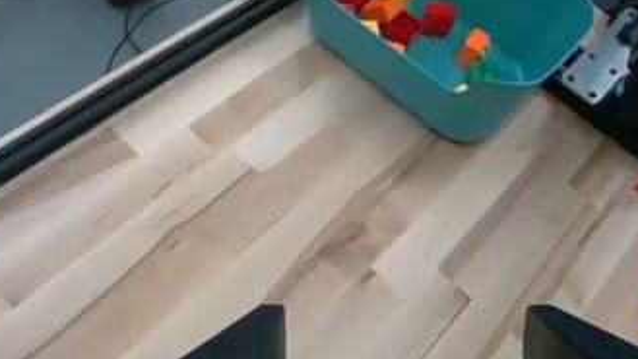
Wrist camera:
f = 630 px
### What depth would a depth sensor at the camera report for point (604, 325)? Report lengths in centimeters.
Somewhere near 57 cm.

### Tell me how far into the scene point (158, 251) sits, measured from the camera. Report lengths in centimeters.
The camera is 54 cm from point (158, 251).

### So how far away from us is point (239, 173) in this picture? Report lengths in centimeters.
Depth: 59 cm.

